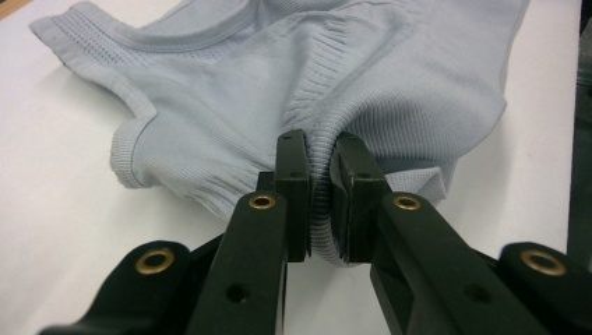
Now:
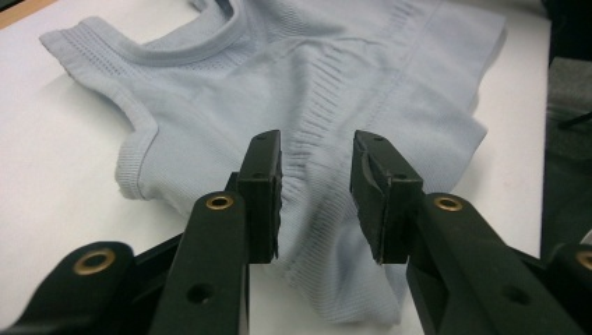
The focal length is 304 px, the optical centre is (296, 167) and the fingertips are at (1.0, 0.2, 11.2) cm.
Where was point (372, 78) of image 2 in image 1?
[378, 41]
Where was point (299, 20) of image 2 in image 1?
out of view
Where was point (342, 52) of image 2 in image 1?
[345, 20]
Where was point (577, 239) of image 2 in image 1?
out of view
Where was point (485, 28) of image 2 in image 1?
out of view
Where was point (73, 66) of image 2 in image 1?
[68, 56]
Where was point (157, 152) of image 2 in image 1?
[151, 138]
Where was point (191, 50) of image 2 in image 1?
[191, 37]
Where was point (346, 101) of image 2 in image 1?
[349, 66]
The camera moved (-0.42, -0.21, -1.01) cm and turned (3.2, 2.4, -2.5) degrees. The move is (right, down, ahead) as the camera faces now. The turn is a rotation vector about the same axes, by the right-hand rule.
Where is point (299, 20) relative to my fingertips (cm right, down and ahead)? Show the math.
In image 1: out of view, so can't triangulate
Estimated depth ≈ 24.3 cm
Right of the camera ≈ 0.3 cm
Down from the camera ≈ -11.9 cm
From the fingertips = (right, down, depth) − fingertips = (0.3, -11.9, 24.3) − (1.0, 0.2, 11.2) = (-0.7, -12.1, 13.1) cm
Would the fingertips close on that exact spot? no
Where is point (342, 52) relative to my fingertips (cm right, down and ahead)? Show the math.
In image 1: (345, 20)
Lens distortion: small
Corrected for the turn = (345, 20) rotated by (-3.2, -2.4, 2.5) degrees = (337, 43)
Shift in y = 43 − 52 = -9 px, too small to triangulate
Estimated depth ≈ 22.3 cm
Right of the camera = (x − centre x) × depth / focal length = (342 − 296) × 22.3 / 304 = 3.4 cm
Down from the camera = (y − centre y) × depth / focal length = (52 − 167) × 22.3 / 304 = -8.4 cm
From the fingertips = (right, down, depth) − fingertips = (3.4, -8.4, 22.3) − (1.0, 0.2, 11.2) = (2.4, -8.6, 11.1) cm
Would the fingertips close on that exact spot? no
